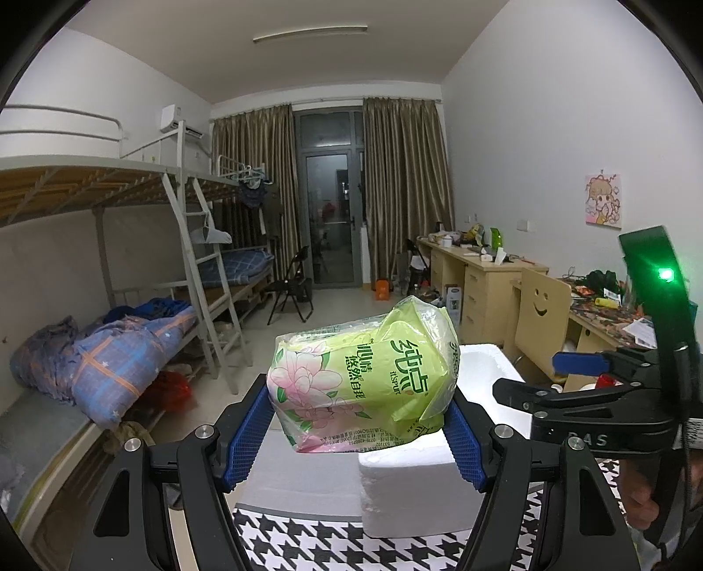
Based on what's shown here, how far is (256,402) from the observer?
9.2 centimetres

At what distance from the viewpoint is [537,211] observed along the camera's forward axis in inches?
63.37

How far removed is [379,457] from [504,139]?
263.8 cm

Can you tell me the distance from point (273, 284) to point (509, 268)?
238.9 centimetres

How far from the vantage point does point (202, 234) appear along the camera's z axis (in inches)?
62.72

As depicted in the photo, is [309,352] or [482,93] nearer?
[309,352]

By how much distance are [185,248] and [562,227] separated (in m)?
2.353

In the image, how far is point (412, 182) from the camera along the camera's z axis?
10.695ft

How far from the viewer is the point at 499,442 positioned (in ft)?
0.215

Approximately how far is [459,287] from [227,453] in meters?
2.530

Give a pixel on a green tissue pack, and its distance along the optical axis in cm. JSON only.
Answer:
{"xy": [360, 378], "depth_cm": 8.8}

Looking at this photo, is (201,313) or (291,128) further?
(291,128)

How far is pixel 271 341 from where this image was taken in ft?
7.687

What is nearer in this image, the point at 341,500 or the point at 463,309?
the point at 341,500

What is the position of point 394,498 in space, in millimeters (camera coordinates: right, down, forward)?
(33, 158, 180)

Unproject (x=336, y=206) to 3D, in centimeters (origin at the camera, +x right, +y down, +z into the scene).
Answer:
(-23.9, -137.5, 354.3)

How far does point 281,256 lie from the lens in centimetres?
352.4

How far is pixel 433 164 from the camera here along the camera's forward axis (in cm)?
316.2
